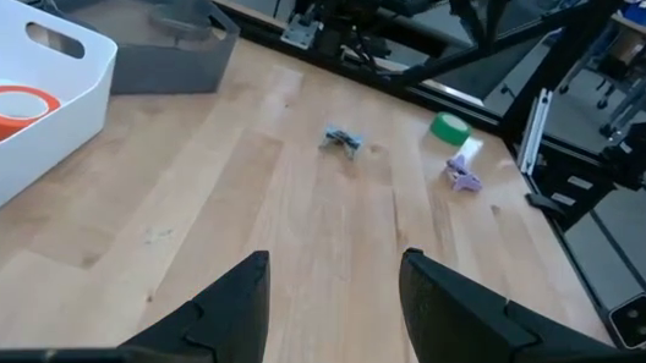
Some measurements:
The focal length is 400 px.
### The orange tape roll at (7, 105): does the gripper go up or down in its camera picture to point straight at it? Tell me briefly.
Move the hand up.

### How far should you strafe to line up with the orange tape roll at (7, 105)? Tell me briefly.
Roughly 24.3 cm to the left.

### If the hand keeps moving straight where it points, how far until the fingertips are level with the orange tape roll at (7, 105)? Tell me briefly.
22.4 cm or so.

